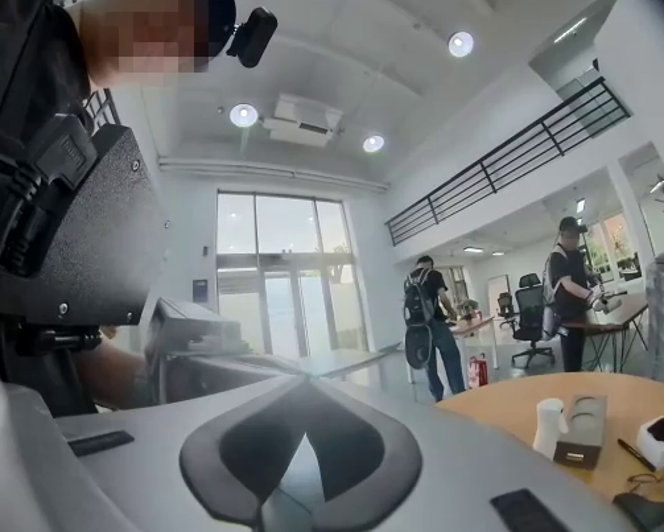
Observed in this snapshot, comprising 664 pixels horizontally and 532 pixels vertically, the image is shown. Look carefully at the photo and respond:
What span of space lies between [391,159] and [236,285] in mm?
7919

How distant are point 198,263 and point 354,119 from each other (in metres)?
7.198

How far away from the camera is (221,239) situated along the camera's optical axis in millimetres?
5668

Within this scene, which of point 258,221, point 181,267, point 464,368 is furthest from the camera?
point 258,221

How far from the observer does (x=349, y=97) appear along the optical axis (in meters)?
5.537

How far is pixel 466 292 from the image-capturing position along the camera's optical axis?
1050.8cm

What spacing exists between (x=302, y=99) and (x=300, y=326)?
272.15 inches

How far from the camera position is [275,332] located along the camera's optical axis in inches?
227.65

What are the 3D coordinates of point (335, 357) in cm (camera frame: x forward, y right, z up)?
(282.0, 8.0, -136.6)

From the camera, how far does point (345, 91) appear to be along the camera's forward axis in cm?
534.4

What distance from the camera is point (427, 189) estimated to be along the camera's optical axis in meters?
6.800

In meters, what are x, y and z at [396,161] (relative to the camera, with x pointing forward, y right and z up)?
(7.737, 2.764, 4.338)

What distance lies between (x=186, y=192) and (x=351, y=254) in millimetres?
6341

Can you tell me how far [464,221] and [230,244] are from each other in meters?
7.375

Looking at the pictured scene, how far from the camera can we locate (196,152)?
529.4cm

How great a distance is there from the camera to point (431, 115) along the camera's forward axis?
5.904 metres

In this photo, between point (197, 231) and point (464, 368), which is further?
point (197, 231)

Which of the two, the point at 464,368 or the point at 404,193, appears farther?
the point at 404,193

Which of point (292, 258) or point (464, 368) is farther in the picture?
point (292, 258)

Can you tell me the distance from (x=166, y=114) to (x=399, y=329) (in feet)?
35.252

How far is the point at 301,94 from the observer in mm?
5118

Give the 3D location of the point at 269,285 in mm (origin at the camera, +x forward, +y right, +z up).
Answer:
(6102, -1978, -632)

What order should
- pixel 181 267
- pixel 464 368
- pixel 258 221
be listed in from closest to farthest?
pixel 464 368, pixel 181 267, pixel 258 221
